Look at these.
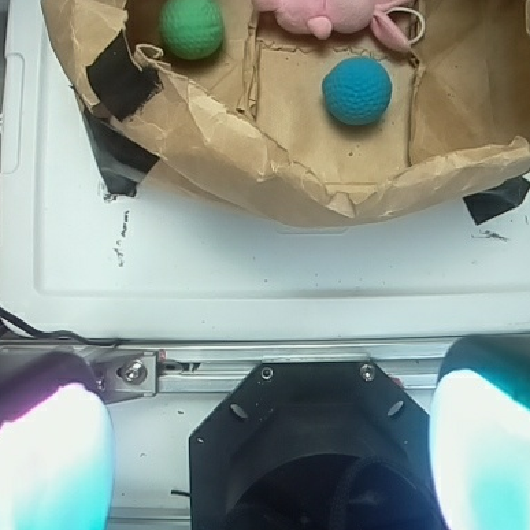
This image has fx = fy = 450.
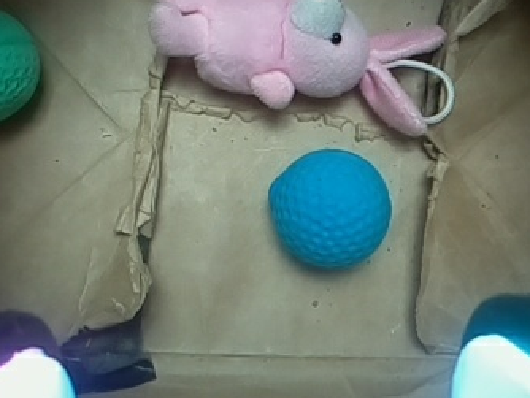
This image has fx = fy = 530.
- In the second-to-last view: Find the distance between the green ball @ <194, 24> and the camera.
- about 28.1 centimeters
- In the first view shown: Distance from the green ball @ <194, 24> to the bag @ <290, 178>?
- about 16.2 centimeters
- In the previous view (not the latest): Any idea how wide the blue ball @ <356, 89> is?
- about 4.1 centimeters
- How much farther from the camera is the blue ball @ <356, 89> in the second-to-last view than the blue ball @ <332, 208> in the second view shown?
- 9.4 centimeters
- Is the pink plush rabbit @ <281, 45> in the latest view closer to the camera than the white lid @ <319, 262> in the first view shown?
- yep
